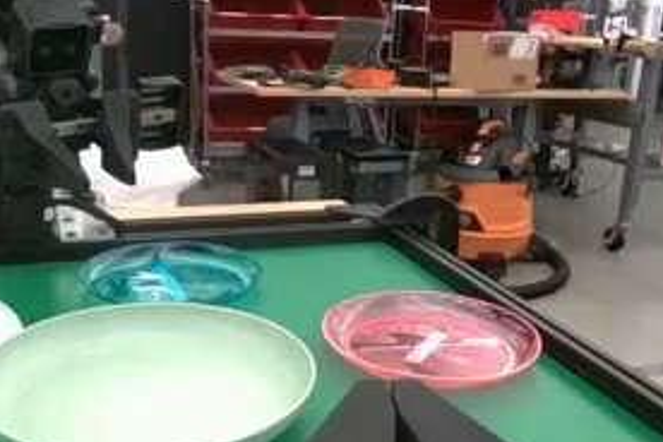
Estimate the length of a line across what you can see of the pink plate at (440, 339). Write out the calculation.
Real size ≈ 15.2 cm
Opposite edges: (326, 320), (536, 356)
Apparent size = √((536 - 326)² + (356 - 320)²) = 213 px
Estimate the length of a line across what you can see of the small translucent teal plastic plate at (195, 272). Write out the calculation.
Real size ≈ 14.8 cm
Opposite edges: (82, 273), (260, 273)
Apparent size = 260 - 82 = 178 px
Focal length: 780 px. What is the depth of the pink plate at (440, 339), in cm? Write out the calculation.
Distance = focal length · real size / apparent size = 780 · 15.2 / 213 = 55.7 cm
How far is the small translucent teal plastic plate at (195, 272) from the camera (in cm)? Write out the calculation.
Distance = focal length · real size / apparent size = 780 · 14.8 / 178 = 64.9 cm
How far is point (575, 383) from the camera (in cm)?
52.1
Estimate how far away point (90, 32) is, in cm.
53.6
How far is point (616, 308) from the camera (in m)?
2.97
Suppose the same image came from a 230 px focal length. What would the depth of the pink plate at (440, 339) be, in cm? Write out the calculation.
Distance = focal length · real size / apparent size = 230 · 15.2 / 213 = 16.4 cm
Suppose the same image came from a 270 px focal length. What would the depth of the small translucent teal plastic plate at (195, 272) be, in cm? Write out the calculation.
Distance = focal length · real size / apparent size = 270 · 14.8 / 178 = 22.4 cm
